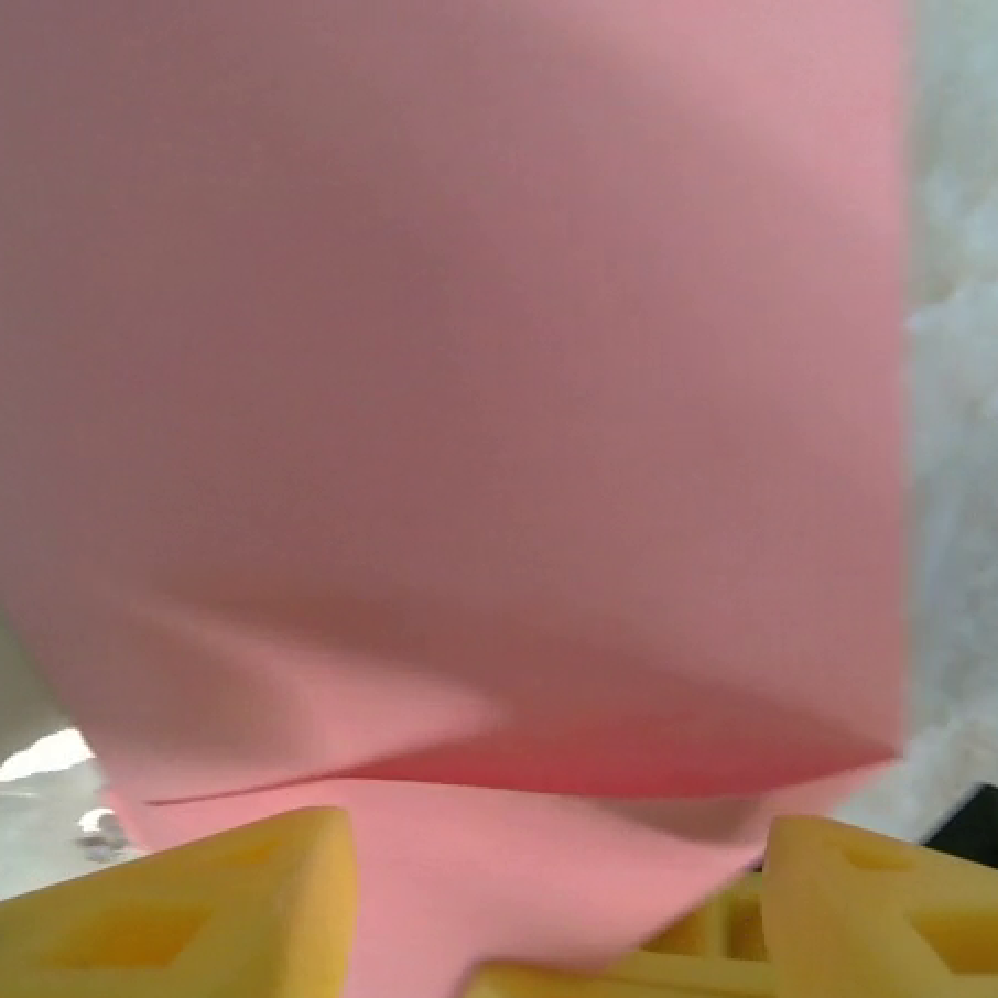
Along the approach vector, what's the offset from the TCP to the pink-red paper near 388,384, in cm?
To be level with the pink-red paper near 388,384, the gripper must still advance 4.4 centimetres.

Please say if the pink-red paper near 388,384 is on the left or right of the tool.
The lateral correction needed for the pink-red paper near 388,384 is to the left.

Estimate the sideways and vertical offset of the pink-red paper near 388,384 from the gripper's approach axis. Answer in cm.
In the end effector's frame, pointing the fingers straight at the pink-red paper near 388,384 calls for a shift of 2.3 centimetres left and 3.9 centimetres up.

